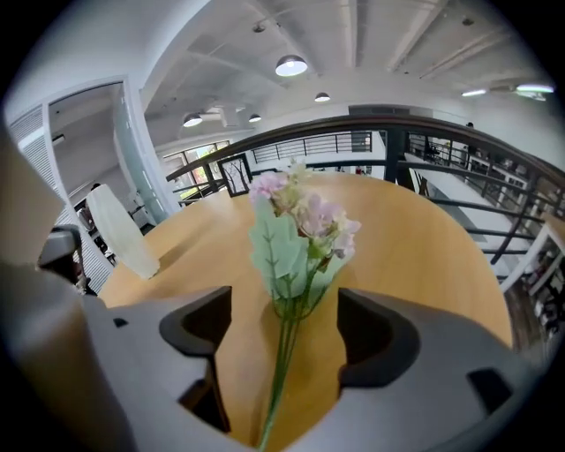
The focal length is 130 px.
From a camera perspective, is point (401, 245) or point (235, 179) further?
point (235, 179)

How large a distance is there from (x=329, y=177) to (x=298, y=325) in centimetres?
47.0

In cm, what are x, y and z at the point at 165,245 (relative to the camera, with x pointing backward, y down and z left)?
(-29.4, 5.8, 32.8)

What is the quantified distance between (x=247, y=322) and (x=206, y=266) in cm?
13.2

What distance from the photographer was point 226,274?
179 mm

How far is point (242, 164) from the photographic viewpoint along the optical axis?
444mm

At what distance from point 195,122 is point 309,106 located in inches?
158.38

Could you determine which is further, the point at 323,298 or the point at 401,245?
the point at 401,245

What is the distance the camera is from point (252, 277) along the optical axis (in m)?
0.166

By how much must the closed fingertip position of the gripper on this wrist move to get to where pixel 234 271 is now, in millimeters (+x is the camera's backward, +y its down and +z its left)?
(-75, 15, 65)

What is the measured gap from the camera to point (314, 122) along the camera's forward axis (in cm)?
53.4

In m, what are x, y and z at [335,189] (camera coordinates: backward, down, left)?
(-0.359, -0.102, -0.148)

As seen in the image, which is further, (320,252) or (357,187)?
(357,187)

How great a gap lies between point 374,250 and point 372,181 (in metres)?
0.302

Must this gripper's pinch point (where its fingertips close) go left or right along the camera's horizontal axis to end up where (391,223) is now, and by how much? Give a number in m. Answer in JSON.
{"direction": "right", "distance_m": 0.191}

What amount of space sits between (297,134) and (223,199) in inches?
19.00

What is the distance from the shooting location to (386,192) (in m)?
0.285

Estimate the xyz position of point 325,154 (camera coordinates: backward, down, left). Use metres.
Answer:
(-4.996, -2.937, -1.703)

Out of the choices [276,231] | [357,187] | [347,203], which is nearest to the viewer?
[276,231]

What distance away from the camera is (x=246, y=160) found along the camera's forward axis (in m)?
0.437

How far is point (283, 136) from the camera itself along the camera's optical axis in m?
0.627

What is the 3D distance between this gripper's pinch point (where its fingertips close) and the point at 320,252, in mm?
47

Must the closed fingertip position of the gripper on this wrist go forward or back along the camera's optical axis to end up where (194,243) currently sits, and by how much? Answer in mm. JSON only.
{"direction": "forward", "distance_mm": 167}

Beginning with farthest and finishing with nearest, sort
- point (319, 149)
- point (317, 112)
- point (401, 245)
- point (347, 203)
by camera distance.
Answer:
point (319, 149)
point (317, 112)
point (347, 203)
point (401, 245)

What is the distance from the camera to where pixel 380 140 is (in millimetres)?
3325

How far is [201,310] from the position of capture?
5.1 centimetres

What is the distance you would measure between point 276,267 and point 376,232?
0.583 ft
